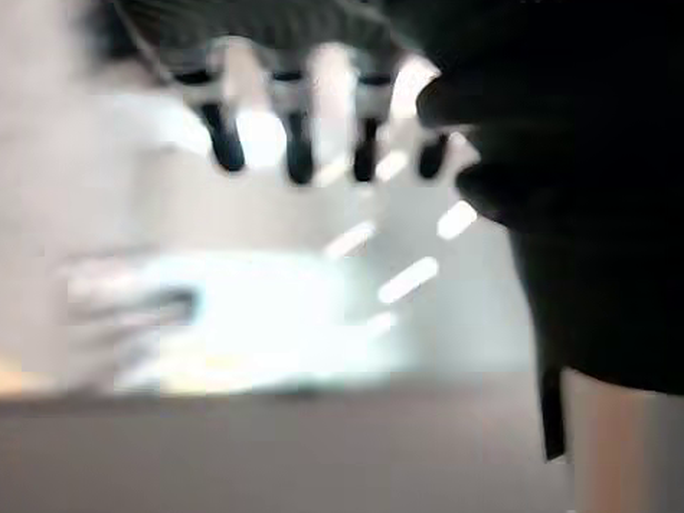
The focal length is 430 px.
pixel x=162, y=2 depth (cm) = 10.5
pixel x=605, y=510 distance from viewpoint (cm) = 12.9
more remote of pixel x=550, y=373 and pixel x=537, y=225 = pixel x=550, y=373
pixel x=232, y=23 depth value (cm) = 11.0
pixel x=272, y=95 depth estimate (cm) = 15.2
